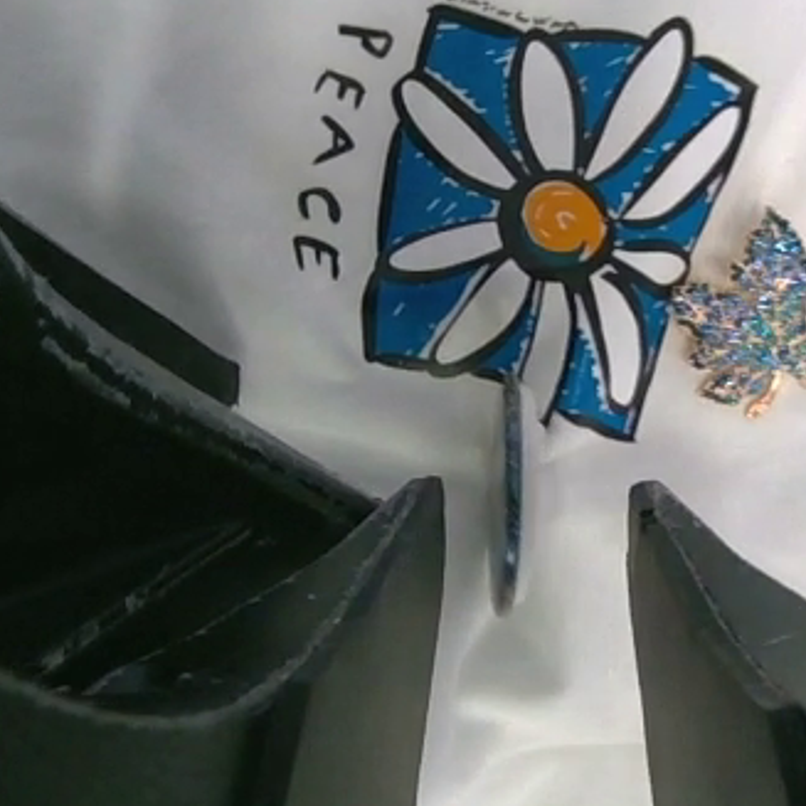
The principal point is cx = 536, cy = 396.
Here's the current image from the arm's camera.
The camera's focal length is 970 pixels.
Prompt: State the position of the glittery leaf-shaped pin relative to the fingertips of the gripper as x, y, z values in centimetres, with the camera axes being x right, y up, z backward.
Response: [4.8, 3.0, -4.6]

